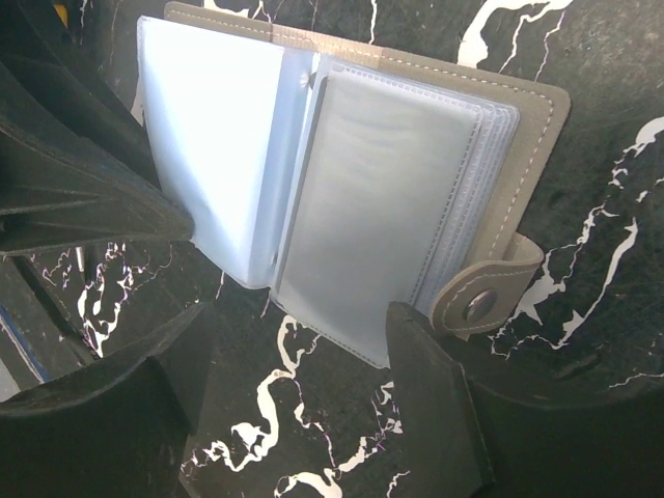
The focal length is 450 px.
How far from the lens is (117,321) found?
281 millimetres

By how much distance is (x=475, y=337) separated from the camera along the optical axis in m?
0.155

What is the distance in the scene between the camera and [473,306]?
139mm

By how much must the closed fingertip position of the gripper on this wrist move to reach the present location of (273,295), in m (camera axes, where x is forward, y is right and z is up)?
(0.038, -0.014, 0.001)

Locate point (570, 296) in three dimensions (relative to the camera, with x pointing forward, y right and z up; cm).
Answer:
(13.7, 7.0, -1.4)

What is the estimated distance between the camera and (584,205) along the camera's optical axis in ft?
0.425

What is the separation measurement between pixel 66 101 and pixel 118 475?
0.145m

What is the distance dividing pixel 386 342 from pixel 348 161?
63 millimetres

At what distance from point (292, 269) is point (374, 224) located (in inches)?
1.68

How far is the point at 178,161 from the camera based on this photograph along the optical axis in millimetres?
177

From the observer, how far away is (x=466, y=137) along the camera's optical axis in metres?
0.126

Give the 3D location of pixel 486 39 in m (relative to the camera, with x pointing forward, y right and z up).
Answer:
(0.133, 0.045, 0.061)

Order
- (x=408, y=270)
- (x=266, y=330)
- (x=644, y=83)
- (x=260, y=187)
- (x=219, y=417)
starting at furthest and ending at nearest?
1. (x=219, y=417)
2. (x=266, y=330)
3. (x=260, y=187)
4. (x=408, y=270)
5. (x=644, y=83)

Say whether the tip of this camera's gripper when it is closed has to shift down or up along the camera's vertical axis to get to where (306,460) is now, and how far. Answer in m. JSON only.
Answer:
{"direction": "down", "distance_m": 0.081}

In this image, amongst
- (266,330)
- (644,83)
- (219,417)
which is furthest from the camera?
(219,417)

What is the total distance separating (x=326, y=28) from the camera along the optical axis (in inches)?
6.27

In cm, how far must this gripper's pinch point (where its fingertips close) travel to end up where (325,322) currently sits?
2.4

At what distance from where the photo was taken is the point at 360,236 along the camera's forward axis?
0.153 metres

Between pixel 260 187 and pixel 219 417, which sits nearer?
pixel 260 187

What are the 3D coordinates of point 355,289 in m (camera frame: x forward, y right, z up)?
(0.159, 0.008, -0.014)

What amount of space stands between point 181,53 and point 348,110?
0.065 metres

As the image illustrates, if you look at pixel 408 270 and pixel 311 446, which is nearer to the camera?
pixel 408 270

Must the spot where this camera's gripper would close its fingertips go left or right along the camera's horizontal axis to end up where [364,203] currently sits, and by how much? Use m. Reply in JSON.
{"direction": "right", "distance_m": 0.021}

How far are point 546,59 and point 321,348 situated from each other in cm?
13.2

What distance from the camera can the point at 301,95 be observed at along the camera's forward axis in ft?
0.510

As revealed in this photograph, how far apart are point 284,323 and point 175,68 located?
113mm

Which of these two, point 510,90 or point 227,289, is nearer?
point 510,90
